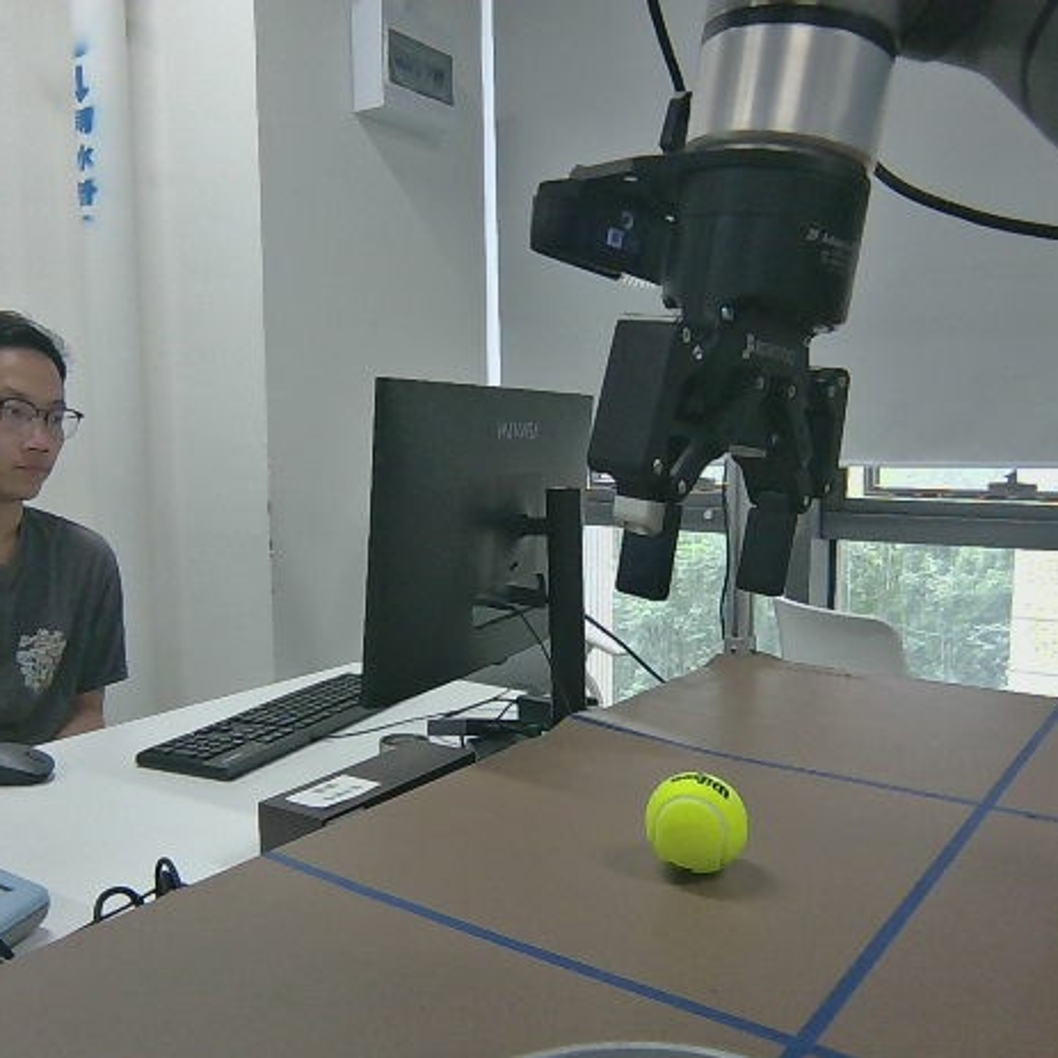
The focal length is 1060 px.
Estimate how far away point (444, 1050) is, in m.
0.520
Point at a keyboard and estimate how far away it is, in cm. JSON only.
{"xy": [245, 741], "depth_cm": 127.8}
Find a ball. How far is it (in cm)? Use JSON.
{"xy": [698, 823], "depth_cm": 69.8}
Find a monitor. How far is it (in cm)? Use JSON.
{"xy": [474, 547], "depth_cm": 114.9}
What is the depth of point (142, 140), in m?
2.300
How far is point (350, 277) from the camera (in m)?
2.374
